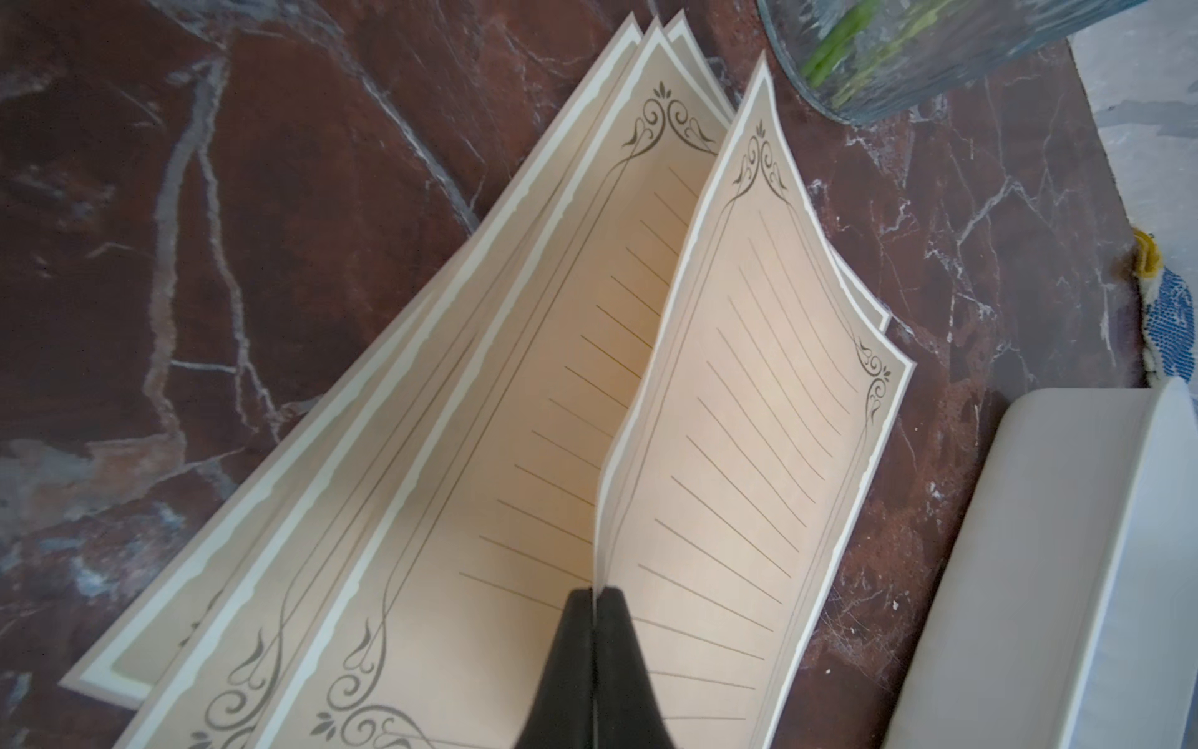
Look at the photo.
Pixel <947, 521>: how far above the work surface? It's 0.000m up.
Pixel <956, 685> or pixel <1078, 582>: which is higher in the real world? It's pixel <1078, 582>.
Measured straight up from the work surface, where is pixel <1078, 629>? It's 0.067m up.
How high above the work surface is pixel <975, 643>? It's 0.031m up.
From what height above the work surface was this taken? It's 0.137m up.
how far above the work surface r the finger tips The tips are 0.055m up.
